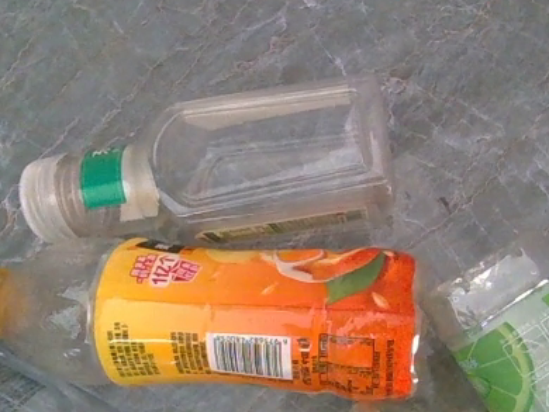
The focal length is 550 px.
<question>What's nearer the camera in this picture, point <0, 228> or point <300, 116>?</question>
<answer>point <300, 116></answer>
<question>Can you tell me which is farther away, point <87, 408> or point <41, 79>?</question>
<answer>point <41, 79></answer>
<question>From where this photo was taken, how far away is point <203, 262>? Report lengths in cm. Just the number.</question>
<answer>22.5</answer>
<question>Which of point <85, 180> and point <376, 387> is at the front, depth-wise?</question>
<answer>point <376, 387></answer>
